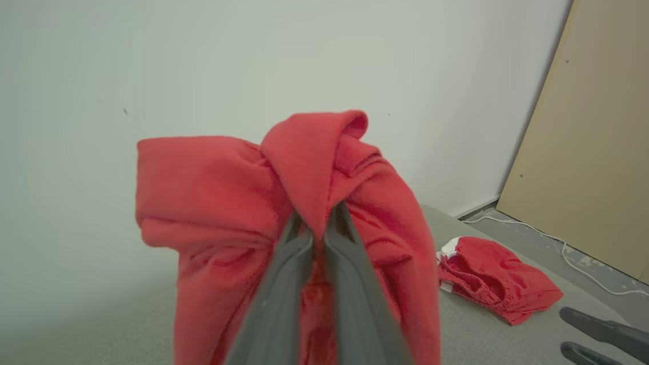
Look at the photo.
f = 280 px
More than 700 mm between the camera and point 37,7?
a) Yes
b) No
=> b
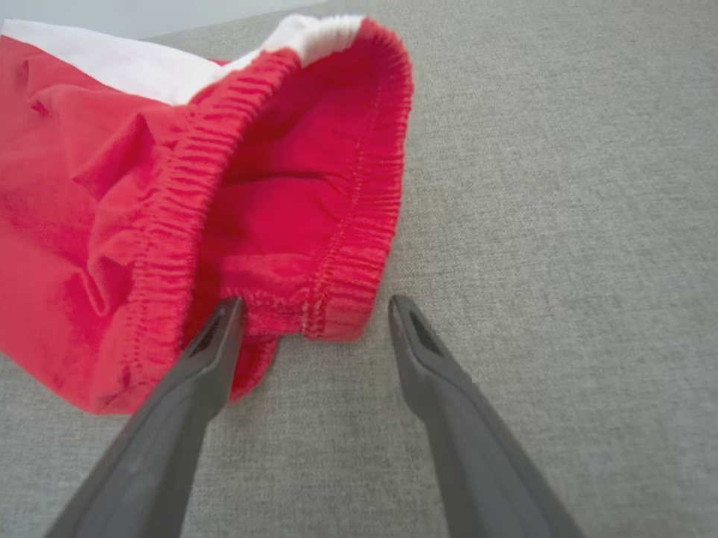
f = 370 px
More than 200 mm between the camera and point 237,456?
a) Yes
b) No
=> b
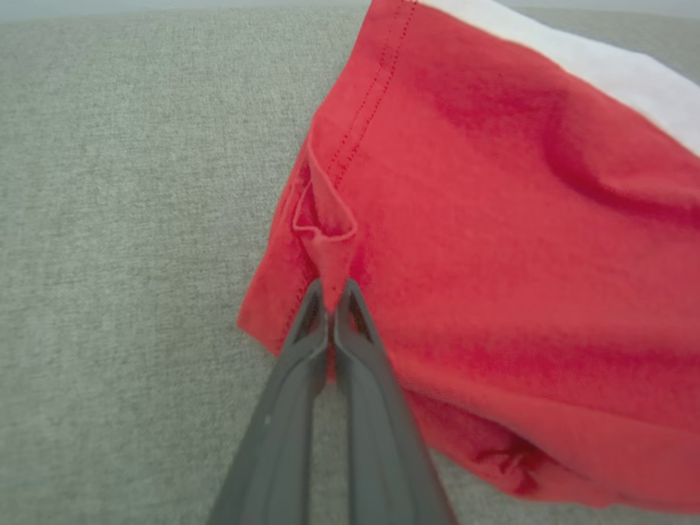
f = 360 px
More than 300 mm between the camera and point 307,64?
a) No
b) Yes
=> a
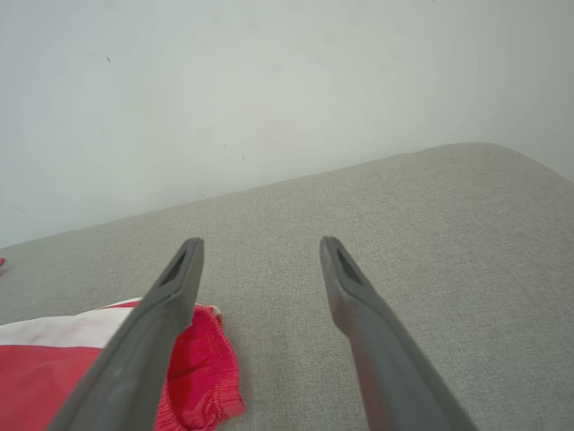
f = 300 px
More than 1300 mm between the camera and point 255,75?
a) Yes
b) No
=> b
